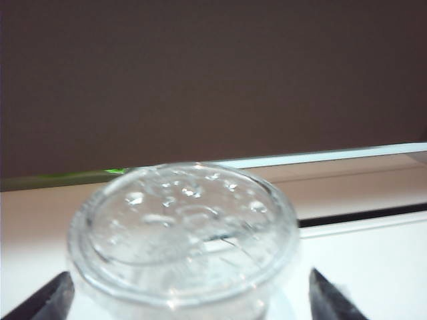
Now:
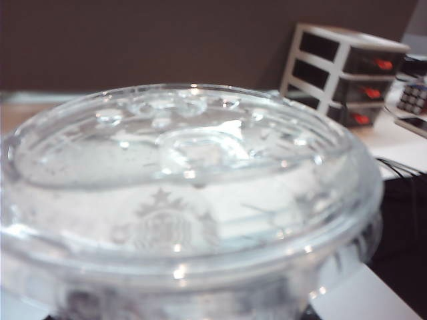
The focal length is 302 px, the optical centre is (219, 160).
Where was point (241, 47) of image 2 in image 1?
[407, 91]
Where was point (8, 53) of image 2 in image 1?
[140, 128]
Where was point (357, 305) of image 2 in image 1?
out of view
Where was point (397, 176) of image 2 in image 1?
out of view
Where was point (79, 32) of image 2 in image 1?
[215, 97]
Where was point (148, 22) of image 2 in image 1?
[293, 76]
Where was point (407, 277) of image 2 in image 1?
out of view
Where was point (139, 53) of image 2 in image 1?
[280, 113]
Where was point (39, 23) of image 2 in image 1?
[173, 92]
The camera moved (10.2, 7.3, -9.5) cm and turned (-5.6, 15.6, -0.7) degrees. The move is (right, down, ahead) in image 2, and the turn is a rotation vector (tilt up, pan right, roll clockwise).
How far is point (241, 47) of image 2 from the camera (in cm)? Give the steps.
In image 1: (407, 91)
Lens distortion: small
Without the rotation = (407, 91) rotated by (5.6, -15.6, 0.7) degrees = (311, 71)
Parallax in x = 311 − 241 = 70 px
Pixels from centre = 311 − 219 = 92 px
Depth = (focal length × move right − pixels from centre × move ahead) ÷ parallax = (302 × 10.2 − 92 × (-9.5)) ÷ 70 = (3080.4 − (-874)) ÷ 70 = 3954.4 ÷ 70 = 56.5 cm
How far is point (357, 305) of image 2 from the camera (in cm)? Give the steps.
In image 1: out of view, so can't triangulate
Estimated depth ≈ 21.7 cm
